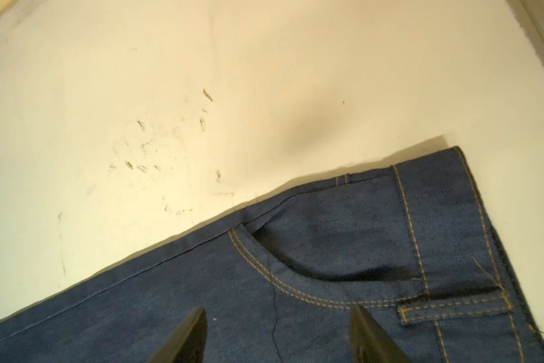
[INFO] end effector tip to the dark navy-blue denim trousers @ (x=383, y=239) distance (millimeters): 99
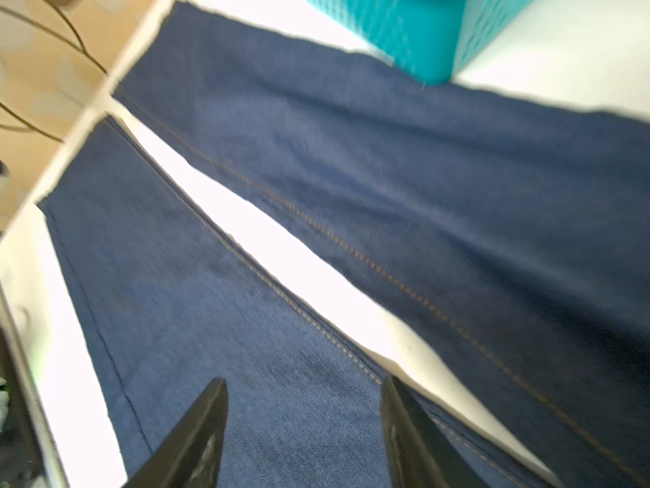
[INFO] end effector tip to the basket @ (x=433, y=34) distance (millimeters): 190
